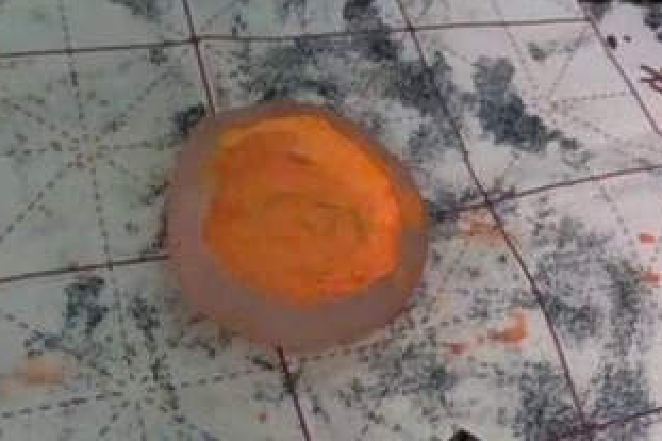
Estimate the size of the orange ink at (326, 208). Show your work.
True size: about 6.9 cm
Endpoints: (209, 208), (401, 208)
Size in the image = 401 - 209 = 192 px
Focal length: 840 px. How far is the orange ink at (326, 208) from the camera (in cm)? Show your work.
Distance = focal length * true size / size in the image = 840 * 6.9 / 192 = 30.2 cm
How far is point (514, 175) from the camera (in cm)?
35.2
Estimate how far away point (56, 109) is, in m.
0.314
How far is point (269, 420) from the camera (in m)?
0.273
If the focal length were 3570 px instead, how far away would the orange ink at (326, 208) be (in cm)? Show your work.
Distance = focal length * true size / size in the image = 3570 * 6.9 / 192 = 128.3 cm
